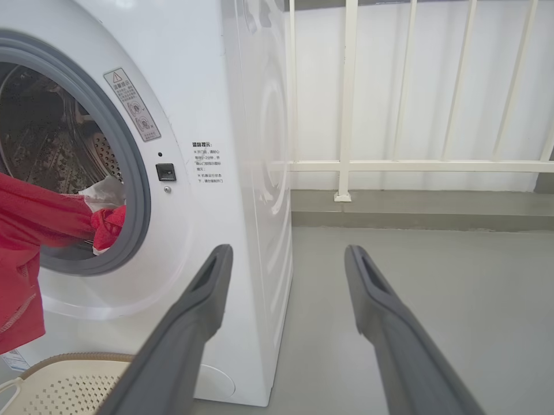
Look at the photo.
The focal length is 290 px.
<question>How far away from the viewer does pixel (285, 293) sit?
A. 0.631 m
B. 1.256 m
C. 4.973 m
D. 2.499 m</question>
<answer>A</answer>
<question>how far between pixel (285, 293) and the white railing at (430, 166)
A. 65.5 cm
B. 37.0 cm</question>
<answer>A</answer>
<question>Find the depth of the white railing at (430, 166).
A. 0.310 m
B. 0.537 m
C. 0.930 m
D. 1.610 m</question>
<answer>C</answer>
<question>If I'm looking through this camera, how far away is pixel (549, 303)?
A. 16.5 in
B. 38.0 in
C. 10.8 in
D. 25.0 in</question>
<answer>D</answer>
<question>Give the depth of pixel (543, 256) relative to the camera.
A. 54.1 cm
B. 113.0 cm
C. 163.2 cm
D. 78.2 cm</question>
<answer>D</answer>
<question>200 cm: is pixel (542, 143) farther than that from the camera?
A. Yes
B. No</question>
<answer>B</answer>
